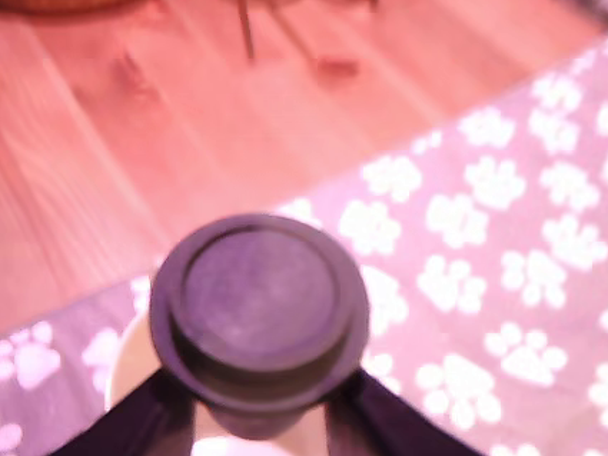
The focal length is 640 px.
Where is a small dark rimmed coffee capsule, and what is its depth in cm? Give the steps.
Location: (259, 305)
Edge pixels: (184, 238), (335, 389)
Apparent span = sqrt((335 - 184)^2 + (389 - 238)^2) = 214 px
Real span: about 3.4 cm
Distance = focal length * real span / apparent span = 640 * 3.4 / 214 = 10.2 cm
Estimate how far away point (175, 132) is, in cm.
37.3
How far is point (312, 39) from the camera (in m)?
0.44
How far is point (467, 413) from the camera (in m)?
0.28
